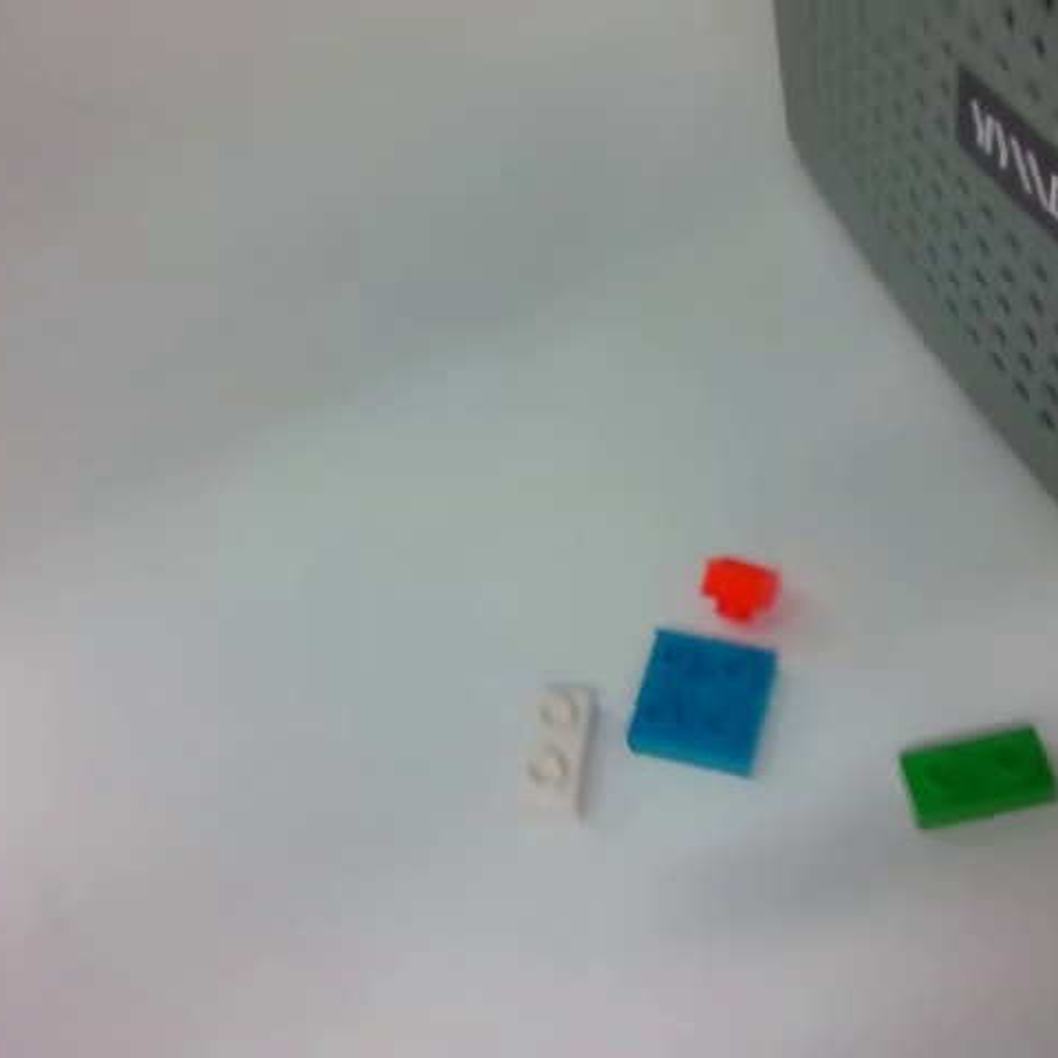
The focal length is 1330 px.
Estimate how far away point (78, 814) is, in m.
0.369
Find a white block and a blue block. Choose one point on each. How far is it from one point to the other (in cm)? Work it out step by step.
White block: pixel (552, 781), depth ≈ 33.8 cm
Blue block: pixel (704, 699), depth ≈ 32.9 cm
Difference across the image ≈ 4.3 cm
Depth difference = 33.8 − 32.9 = 0.9 cm
Straight-line distance = √(difference across the image² + depth difference²) = √(4.3² + 0.9²) = 4.4 cm
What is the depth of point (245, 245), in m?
0.466
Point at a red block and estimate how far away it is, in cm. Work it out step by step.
Pixel: (743, 589)
Opposite edges: (703, 580), (772, 601)
Apparent span = √((772 − 703)² + (601 − 580)²) = 72 px
Physical span ≈ 1.9 cm
Distance = focal length × physical span ÷ apparent span = 1330 × 1.9 ÷ 72 = 35.1 cm
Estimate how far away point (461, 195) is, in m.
0.452
